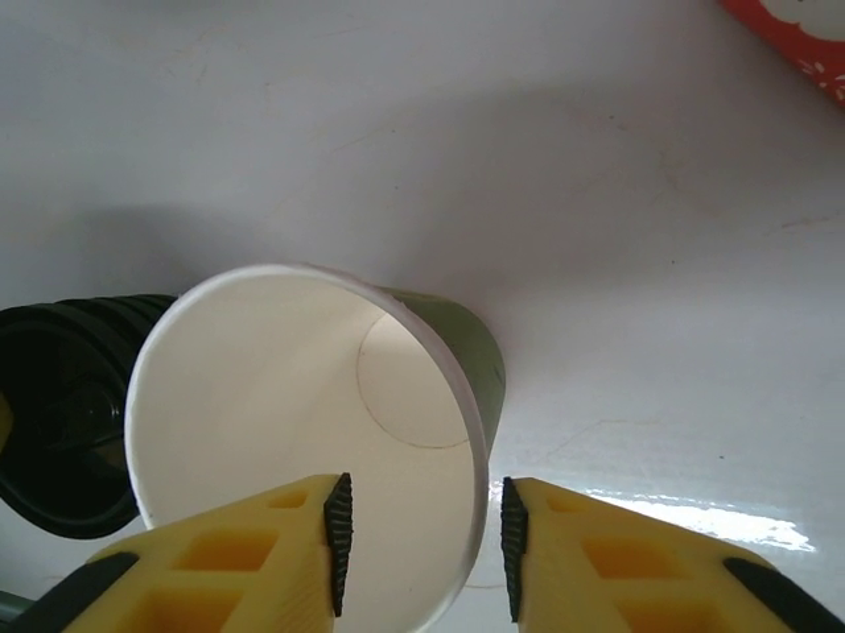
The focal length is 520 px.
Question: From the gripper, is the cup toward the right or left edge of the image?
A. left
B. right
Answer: A.

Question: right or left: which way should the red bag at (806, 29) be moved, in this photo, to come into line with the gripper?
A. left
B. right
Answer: A.

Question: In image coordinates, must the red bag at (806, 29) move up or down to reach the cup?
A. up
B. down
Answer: B.

